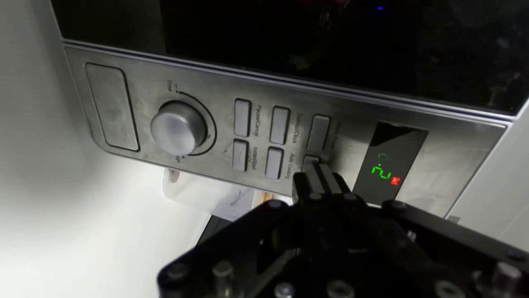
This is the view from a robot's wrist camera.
Choose true or false: the display at (397, 141) is to the right of the button at (282, 112).
(A) true
(B) false

A

With the photo rotated by two full turns, is the round knob at (179, 126) to the left or right of the display at (397, 141)?
(A) right
(B) left

B

Does nudging the button at (282, 112) on its right side, as the camera sees it, move it farther or closer, relative to the round knob at (179, 126)?
(A) farther
(B) closer

B

